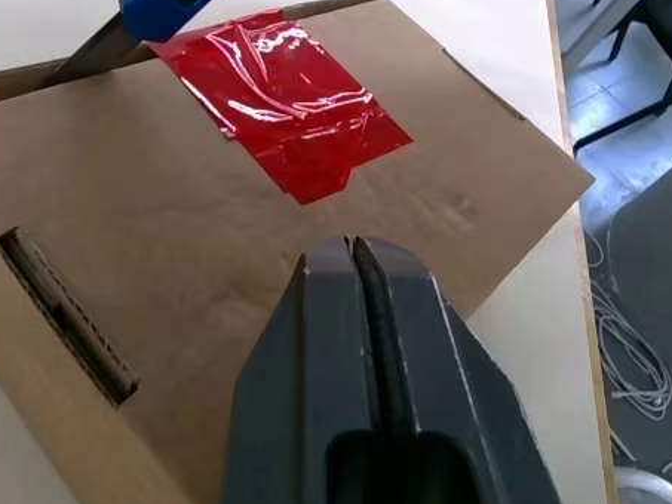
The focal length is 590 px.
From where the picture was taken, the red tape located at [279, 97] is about 0.146m away.
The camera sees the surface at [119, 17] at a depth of 0.122m.
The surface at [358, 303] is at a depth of 0.071m.
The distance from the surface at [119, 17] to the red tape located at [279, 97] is 0.042m.
